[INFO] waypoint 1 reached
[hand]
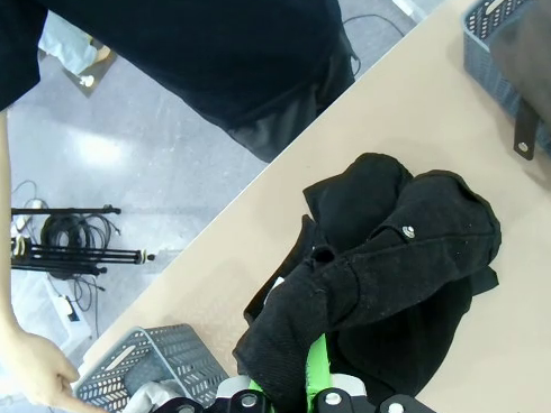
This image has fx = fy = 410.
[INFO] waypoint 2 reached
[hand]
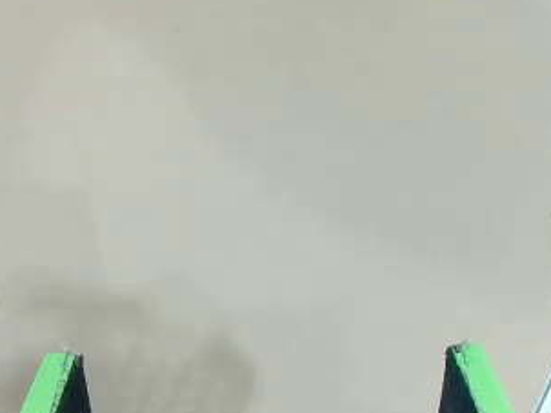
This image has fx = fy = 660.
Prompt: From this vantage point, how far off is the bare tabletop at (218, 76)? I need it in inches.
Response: 18.0 inches

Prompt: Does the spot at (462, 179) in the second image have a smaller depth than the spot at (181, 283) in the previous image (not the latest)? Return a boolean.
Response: True

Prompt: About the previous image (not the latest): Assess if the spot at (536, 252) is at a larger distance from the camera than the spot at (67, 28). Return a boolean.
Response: False

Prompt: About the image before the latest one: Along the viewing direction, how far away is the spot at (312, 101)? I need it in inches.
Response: 31.4 inches

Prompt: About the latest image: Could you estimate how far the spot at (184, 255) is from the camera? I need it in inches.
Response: 17.7 inches

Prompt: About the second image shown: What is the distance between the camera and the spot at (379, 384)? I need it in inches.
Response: 18.3 inches

